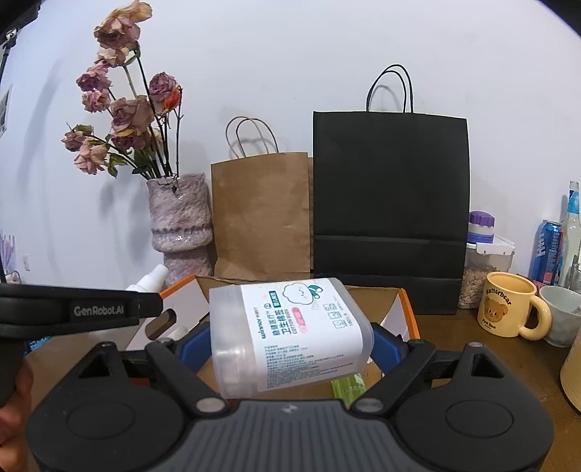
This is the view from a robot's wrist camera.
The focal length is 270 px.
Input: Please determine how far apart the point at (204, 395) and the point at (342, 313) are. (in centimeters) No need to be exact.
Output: 9 centimeters.
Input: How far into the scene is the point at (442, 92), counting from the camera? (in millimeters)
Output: 395 millimeters.
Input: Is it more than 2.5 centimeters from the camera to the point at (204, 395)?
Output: Yes.
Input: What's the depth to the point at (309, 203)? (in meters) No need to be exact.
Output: 0.48 meters.
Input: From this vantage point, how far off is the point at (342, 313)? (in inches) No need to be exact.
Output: 5 inches.
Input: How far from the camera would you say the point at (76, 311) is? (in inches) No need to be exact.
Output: 3 inches.
